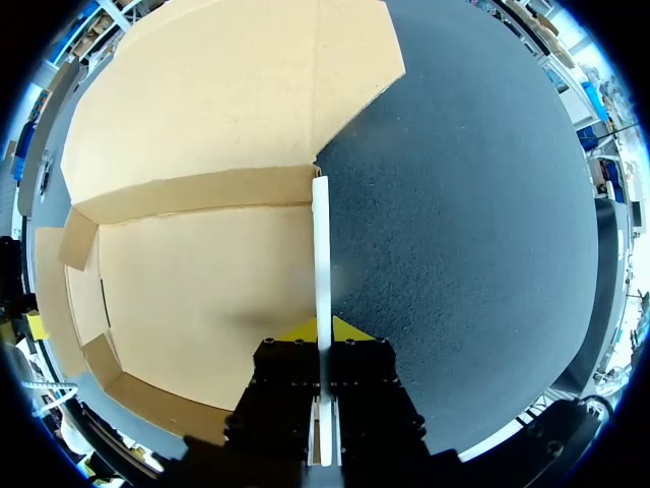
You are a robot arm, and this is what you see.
[request] what is distance of point column 171, row 289 to the camera
[reply] Maybe 106 millimetres.
[request] How far away from the viewer does point column 172, row 139 sit?
[reply] Roughly 106 millimetres.
[request] I need to know if point column 197, row 389 is closer than 60 millimetres to the camera.
[reply] no
